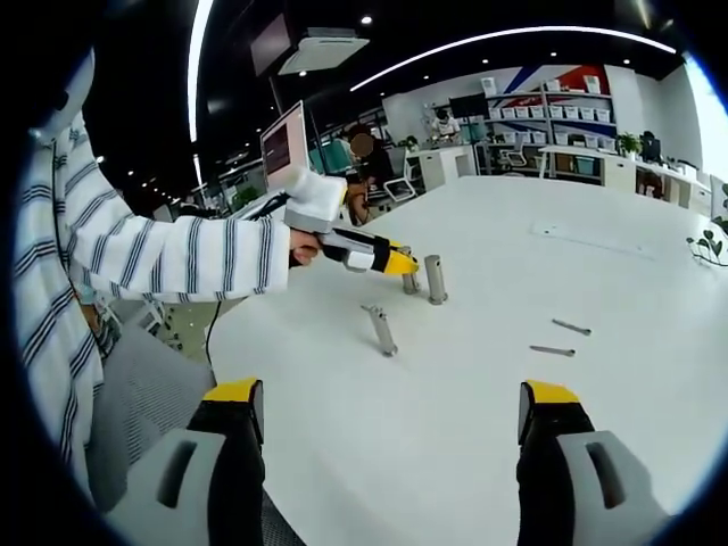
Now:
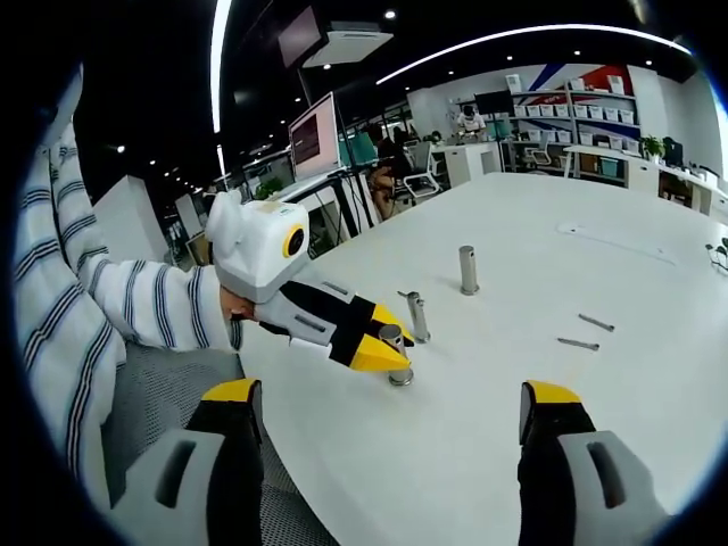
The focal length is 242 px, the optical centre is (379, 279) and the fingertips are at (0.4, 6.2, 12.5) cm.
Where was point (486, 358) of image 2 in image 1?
[454, 370]
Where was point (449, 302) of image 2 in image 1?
[417, 312]
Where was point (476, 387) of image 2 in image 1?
[444, 400]
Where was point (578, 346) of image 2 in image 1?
[552, 353]
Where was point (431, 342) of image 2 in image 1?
[398, 355]
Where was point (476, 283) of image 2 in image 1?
[444, 292]
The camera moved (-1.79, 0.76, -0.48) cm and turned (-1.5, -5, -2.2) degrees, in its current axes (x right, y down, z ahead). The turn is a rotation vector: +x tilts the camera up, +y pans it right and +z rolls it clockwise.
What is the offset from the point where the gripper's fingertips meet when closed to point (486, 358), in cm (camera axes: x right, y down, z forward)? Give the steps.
Match in image 1: (454, 370)
Lens distortion: too large to triangulate
Depth ~ 21.8 cm
Right of the camera ~ 10.8 cm
Down from the camera ~ 8.0 cm
Offset = (right, down, depth) - fingertips = (10.8, 8.0, 21.8) - (0.4, 6.2, 12.5) = (10.4, 1.8, 9.3) cm
Would the fingertips close on that exact spot? no
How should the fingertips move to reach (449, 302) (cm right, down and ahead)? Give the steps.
Match in image 1: (417, 312)
Lens distortion: too large to triangulate
Depth ~ 31.1 cm
Right of the camera ~ 9.3 cm
Down from the camera ~ 3.0 cm
Offset = (right, down, depth) - fingertips = (9.3, 3.0, 31.1) - (0.4, 6.2, 12.5) = (8.9, -3.2, 18.6) cm
Would the fingertips close on that exact spot? no
